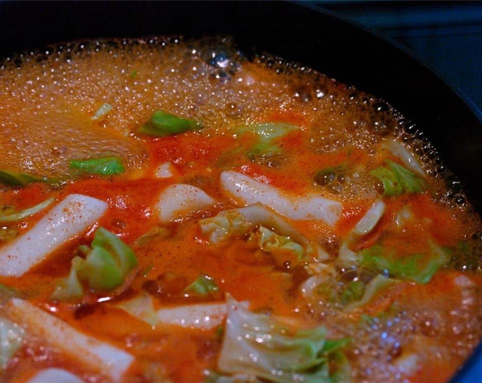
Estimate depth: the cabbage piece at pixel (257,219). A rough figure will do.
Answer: 0.40 metres.
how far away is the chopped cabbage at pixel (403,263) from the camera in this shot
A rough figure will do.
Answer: 0.38 metres.
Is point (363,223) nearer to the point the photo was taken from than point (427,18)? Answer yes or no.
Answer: Yes.
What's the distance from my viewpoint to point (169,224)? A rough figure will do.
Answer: 0.40 metres.
